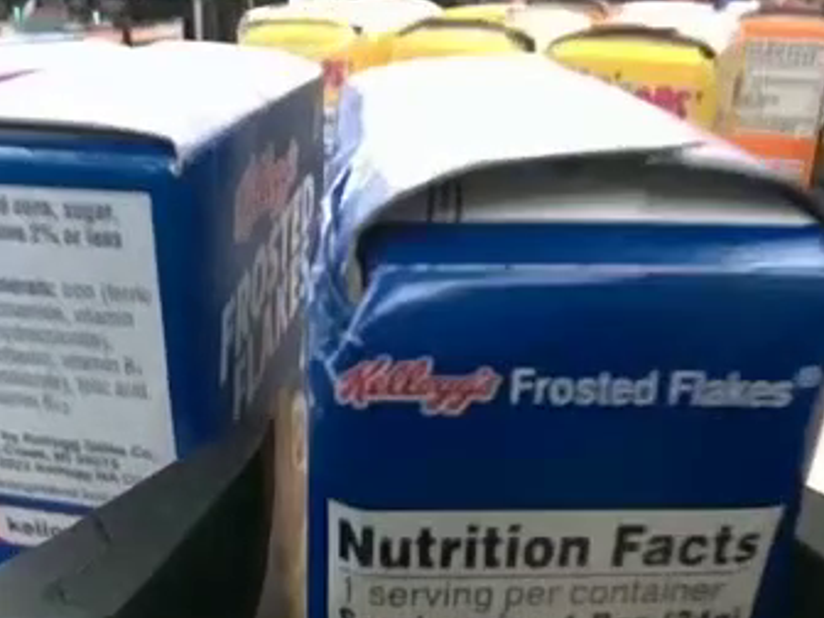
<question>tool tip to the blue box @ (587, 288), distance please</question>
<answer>5.8 cm.</answer>
